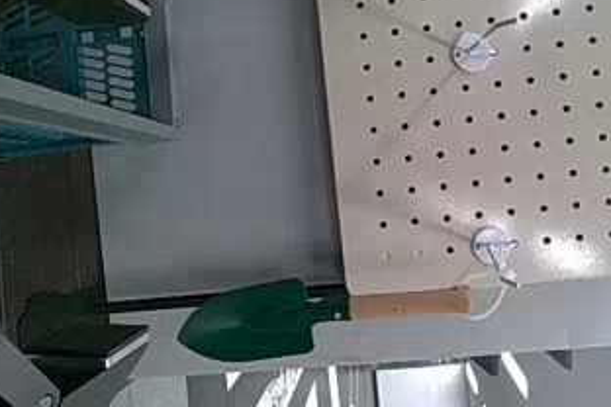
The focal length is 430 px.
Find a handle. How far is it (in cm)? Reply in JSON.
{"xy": [439, 302], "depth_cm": 29.5}
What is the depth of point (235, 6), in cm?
42.6
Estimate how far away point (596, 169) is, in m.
0.376
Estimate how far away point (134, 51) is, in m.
0.325
